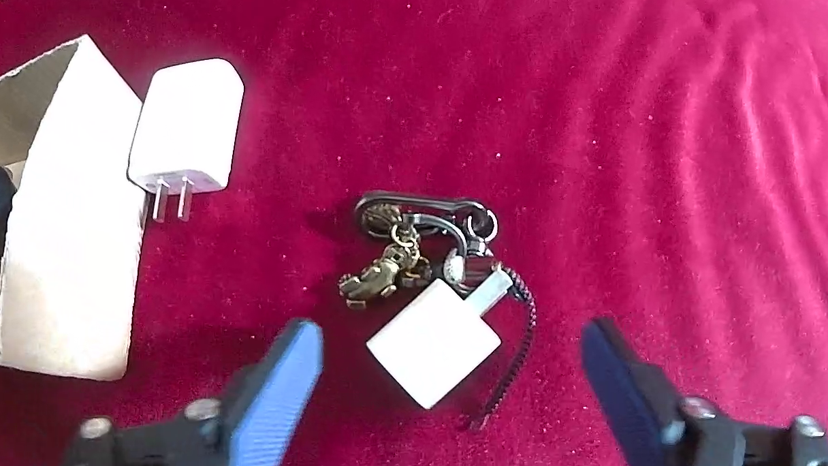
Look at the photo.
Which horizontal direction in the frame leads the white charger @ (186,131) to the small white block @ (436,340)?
right

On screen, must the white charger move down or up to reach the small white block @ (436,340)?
down

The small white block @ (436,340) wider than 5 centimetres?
nope

